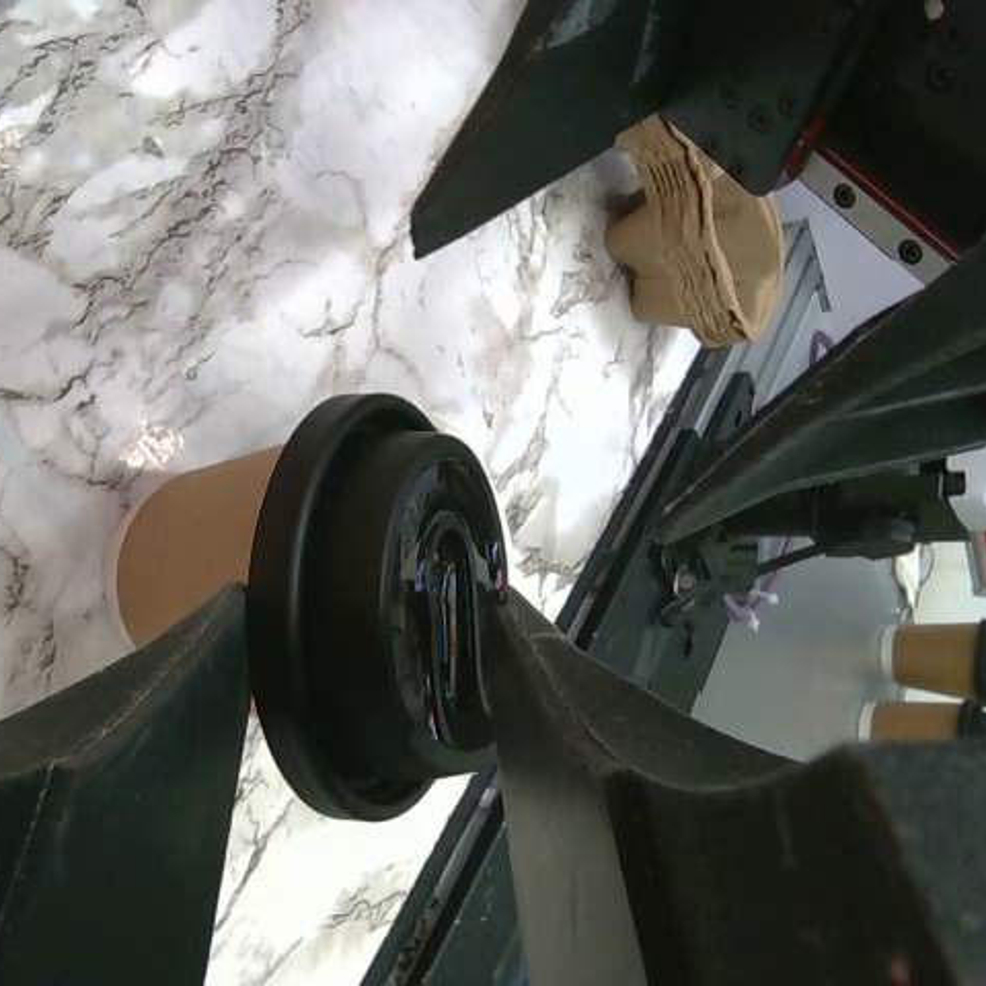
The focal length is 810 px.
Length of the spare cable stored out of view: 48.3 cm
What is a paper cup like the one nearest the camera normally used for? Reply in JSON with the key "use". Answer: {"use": "holding hot drinks such as coffee"}
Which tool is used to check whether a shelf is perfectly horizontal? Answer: A spirit level
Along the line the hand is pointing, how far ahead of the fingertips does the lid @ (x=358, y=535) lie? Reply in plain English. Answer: In the gripper's forward direction, the gap from the tips to the lid @ (x=358, y=535) measures 0.5 cm.
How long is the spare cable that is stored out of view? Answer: 48.3 cm
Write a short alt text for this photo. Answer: Dark gripper fingers are positioned around a covered takeaway cup on a marble-patterned surface.
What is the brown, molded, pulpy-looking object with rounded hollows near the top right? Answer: A cardboard cup carrier
